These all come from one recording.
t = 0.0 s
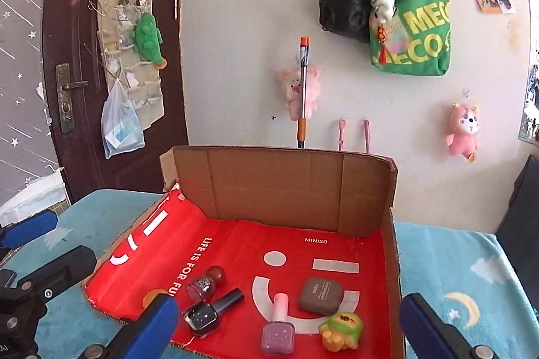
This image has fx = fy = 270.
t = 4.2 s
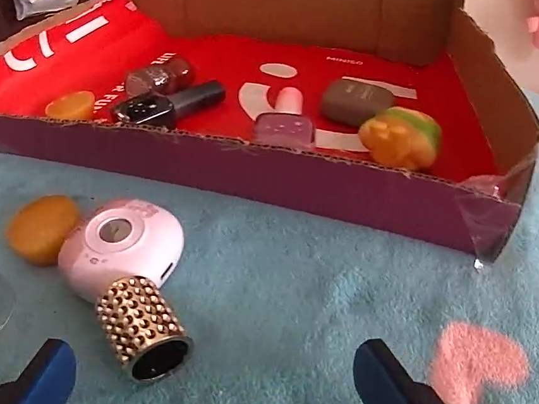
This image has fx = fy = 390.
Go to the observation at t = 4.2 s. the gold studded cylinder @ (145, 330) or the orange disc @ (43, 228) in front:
the gold studded cylinder
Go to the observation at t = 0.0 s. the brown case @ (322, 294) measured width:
4.8cm
